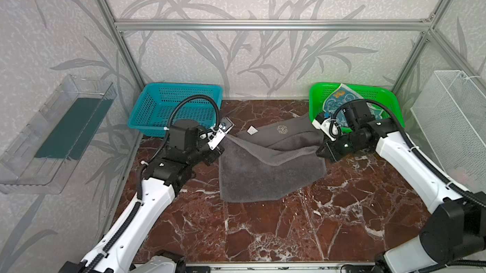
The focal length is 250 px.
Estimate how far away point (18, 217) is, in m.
0.611
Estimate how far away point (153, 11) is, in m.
0.941
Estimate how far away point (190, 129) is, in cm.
58.8
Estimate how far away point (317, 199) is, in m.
0.918
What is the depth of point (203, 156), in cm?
66.7
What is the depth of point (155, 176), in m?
0.532
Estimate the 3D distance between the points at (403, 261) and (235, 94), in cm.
93.1
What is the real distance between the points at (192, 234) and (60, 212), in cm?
38.5
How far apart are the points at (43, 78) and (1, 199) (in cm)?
30.6
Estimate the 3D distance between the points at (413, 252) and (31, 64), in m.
1.007
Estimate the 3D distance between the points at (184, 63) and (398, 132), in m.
0.891
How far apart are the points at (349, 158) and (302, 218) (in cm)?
32.3
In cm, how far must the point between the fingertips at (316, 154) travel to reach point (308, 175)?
14.2
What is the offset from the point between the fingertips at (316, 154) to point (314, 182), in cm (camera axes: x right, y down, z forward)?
1.8, 12.0, 11.7
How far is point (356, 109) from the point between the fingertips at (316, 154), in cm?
22.5
